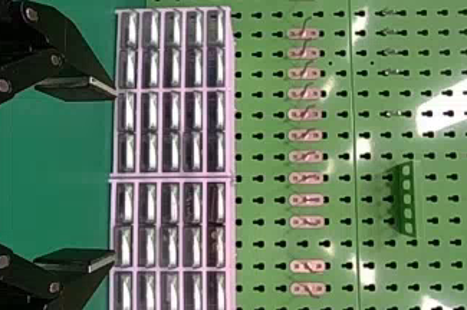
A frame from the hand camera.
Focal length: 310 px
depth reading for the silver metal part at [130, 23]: 58.6 cm
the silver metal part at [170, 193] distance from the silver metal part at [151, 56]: 26.2 cm
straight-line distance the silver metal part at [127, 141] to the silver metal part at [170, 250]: 21.7 cm
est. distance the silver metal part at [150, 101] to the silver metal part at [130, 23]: 15.5 cm
